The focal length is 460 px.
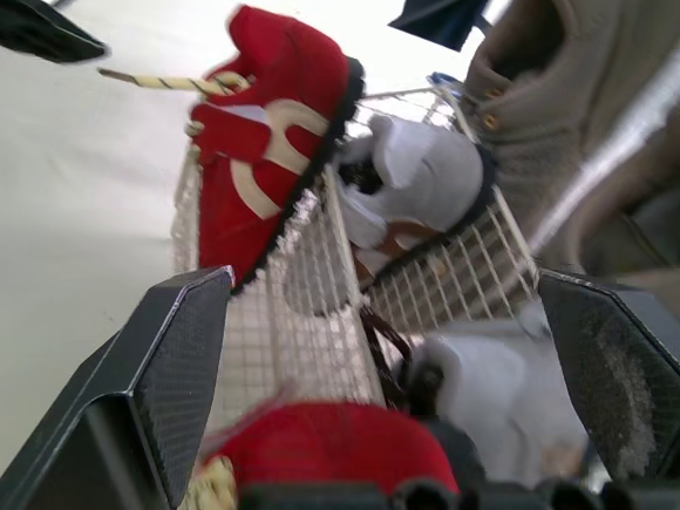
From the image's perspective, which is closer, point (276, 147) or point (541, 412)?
point (541, 412)

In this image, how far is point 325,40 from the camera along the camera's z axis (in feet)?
0.703

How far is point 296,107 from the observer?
8.59 inches

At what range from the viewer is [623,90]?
20.5 cm

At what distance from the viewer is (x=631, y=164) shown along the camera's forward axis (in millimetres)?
173

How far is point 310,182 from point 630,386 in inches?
7.40

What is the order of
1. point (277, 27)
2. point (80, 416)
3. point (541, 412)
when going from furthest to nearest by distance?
point (277, 27)
point (541, 412)
point (80, 416)

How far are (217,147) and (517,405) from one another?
174mm

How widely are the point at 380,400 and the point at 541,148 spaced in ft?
0.492

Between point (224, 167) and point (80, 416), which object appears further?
point (224, 167)

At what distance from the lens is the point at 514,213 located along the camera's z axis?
0.252 metres

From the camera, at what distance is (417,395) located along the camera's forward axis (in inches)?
6.33

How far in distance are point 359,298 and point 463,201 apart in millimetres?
73

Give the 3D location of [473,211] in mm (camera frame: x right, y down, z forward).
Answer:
(67, -22, 230)

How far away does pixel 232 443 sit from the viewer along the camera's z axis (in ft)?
0.443

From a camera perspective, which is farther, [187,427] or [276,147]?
[276,147]

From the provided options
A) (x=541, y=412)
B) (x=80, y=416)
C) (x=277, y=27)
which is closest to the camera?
(x=80, y=416)

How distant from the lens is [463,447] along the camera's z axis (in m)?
0.131

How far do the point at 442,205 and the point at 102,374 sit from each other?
7.21 inches

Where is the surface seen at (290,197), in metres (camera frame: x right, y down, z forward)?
(-0.025, -0.030, 0.238)

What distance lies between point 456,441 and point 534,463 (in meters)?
0.033

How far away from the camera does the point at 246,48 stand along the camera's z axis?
0.217m

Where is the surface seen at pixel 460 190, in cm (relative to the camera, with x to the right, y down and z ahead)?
(5.8, -3.1, 22.1)
